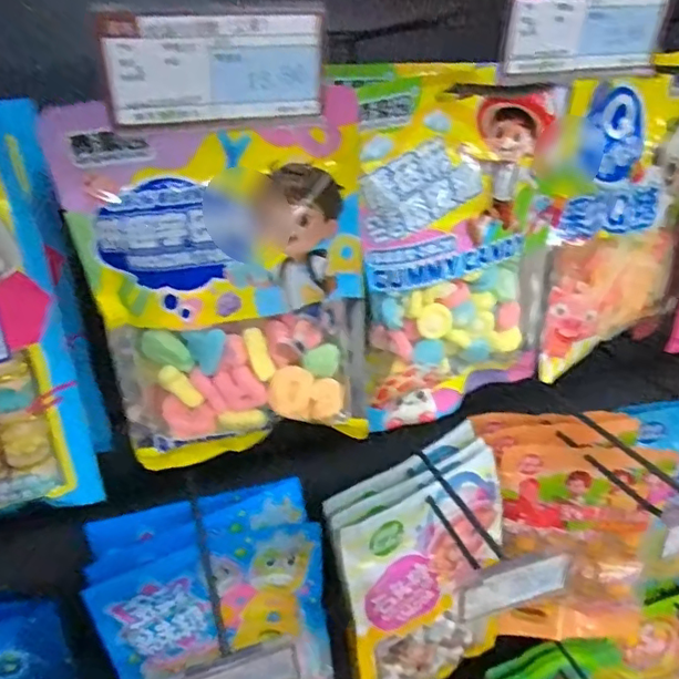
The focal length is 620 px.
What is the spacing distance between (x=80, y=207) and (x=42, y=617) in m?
0.30

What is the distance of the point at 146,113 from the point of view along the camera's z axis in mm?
230

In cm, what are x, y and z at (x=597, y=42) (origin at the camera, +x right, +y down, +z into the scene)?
(11.3, -13.0, 27.3)

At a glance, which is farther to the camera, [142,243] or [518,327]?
[518,327]

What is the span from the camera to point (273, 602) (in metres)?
0.51

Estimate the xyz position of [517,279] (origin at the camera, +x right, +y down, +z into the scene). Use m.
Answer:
(0.134, -0.045, 0.466)

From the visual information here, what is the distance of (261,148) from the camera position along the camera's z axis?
13.74 inches

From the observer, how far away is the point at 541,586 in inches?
16.13

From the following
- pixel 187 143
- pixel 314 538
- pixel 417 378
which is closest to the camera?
pixel 187 143

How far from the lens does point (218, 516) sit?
51.4cm

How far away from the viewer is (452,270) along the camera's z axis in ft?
1.36

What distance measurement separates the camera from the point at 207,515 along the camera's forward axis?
509 millimetres

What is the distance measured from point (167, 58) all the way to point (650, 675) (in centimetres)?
89.6

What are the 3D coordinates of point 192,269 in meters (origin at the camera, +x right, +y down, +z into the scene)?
(-0.085, -0.040, 0.362)

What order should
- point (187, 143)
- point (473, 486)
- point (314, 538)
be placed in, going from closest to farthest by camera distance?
1. point (187, 143)
2. point (314, 538)
3. point (473, 486)

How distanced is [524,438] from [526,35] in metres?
0.42

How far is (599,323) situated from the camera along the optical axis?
514 mm

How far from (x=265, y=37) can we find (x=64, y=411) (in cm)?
25.6

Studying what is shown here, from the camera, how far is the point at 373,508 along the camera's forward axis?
0.52 m

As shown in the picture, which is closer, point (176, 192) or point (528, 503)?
point (176, 192)

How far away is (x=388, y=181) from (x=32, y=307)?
0.22 meters

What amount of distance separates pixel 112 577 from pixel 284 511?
14.6 centimetres

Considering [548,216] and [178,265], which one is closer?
[178,265]
